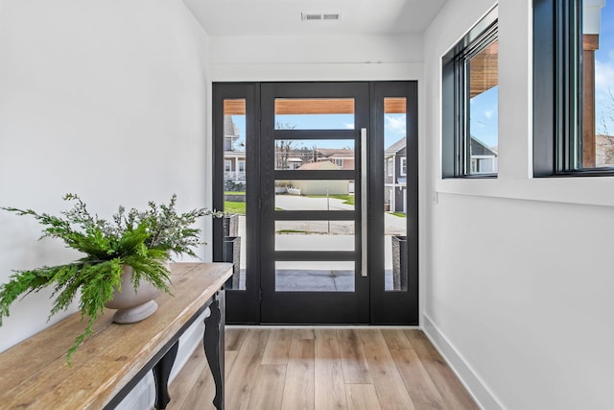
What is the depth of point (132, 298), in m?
1.190
